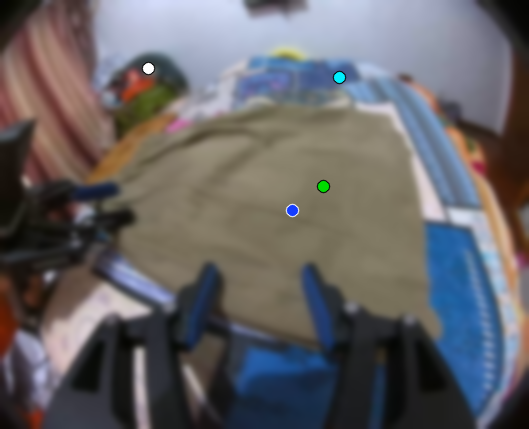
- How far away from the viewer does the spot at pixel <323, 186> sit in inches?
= 6.8
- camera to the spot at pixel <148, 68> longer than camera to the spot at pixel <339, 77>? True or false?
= true
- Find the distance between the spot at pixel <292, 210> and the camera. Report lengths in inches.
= 6.1
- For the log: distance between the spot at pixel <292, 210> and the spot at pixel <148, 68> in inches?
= 71.2
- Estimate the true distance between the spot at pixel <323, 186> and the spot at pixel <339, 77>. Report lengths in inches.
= 18.9
